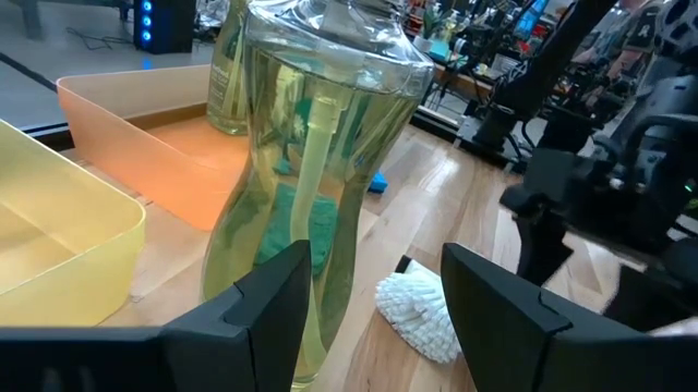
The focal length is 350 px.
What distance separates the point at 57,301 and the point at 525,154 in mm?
768

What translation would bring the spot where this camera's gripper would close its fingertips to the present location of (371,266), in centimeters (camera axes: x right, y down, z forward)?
(0.8, 4.4, 21.8)

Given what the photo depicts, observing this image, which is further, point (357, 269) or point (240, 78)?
point (240, 78)

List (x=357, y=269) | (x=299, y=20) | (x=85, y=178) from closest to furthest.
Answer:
(x=299, y=20) → (x=85, y=178) → (x=357, y=269)

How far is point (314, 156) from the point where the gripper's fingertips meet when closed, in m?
0.039

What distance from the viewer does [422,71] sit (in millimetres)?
109

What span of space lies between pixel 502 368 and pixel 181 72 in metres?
0.474

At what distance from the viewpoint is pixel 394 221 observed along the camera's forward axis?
0.411 m

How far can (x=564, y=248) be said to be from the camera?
314 mm

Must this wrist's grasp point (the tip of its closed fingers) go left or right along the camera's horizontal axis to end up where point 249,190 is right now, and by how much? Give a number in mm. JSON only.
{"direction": "left", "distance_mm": 48}

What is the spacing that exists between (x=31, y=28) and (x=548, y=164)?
12.629 ft

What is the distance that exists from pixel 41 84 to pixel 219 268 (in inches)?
110.83

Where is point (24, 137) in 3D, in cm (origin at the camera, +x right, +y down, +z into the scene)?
(-21.3, -4.0, 22.8)

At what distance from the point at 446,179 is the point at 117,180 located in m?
0.448

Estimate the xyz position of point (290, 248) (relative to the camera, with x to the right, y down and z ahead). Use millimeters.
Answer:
(-17, 14, 98)

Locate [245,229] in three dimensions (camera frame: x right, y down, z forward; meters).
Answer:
(-0.041, 0.012, 0.137)

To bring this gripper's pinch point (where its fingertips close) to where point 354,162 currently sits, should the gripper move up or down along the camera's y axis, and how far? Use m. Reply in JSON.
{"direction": "up", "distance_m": 0.031}

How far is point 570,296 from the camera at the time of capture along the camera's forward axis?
39.7cm

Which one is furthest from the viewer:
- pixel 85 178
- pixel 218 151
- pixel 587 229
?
pixel 218 151

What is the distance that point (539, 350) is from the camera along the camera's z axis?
0.199ft

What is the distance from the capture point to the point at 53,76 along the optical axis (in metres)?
2.260

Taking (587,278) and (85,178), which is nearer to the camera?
(85,178)

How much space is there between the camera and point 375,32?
0.106 m

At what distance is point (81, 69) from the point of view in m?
2.466

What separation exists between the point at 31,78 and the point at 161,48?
1224 mm

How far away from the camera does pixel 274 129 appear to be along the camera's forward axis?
0.110m

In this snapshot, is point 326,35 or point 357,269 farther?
point 357,269
